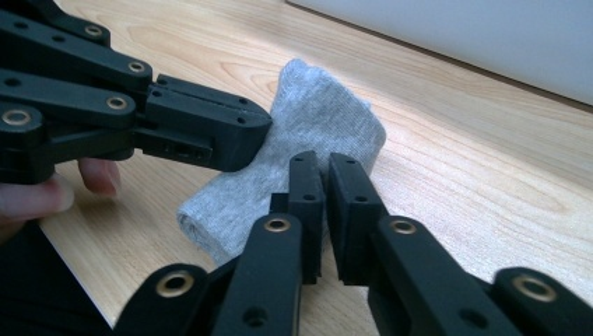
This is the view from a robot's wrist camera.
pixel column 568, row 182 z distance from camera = 0.119 metres
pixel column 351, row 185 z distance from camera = 0.075 metres
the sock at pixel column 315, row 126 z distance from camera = 0.093 metres
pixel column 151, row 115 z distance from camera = 0.096 metres
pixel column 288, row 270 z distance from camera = 0.050 metres
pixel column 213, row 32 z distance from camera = 0.241 metres
